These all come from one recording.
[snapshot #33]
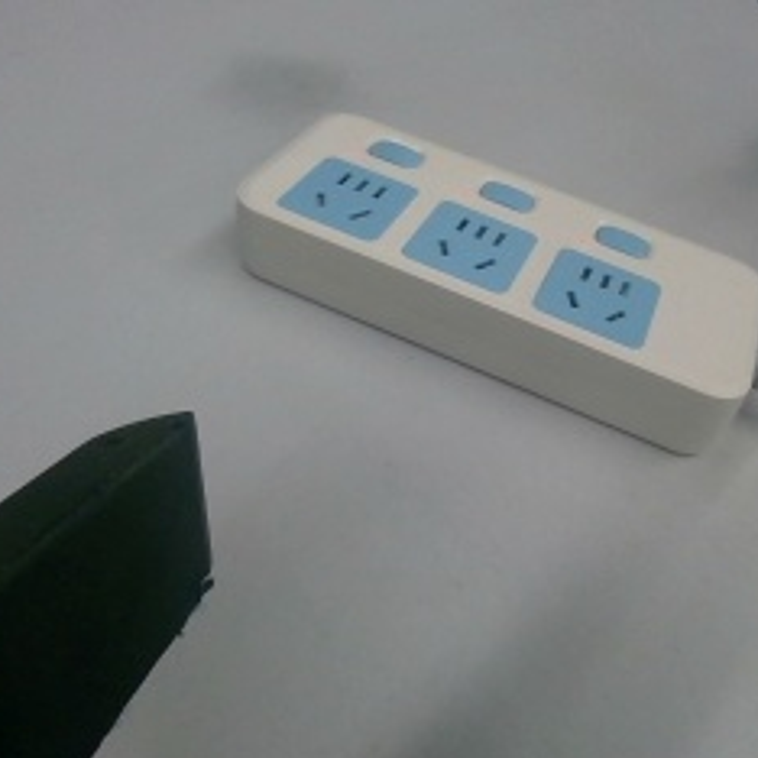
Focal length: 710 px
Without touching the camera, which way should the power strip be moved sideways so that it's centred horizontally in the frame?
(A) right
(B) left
(B) left
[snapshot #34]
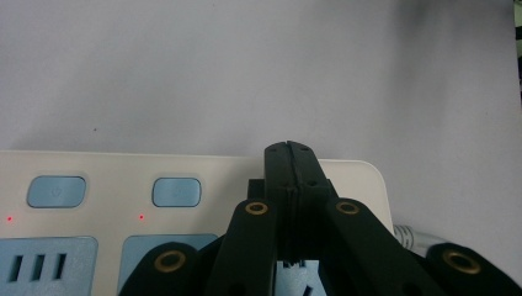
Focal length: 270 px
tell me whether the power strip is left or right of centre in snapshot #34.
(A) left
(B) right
(A) left
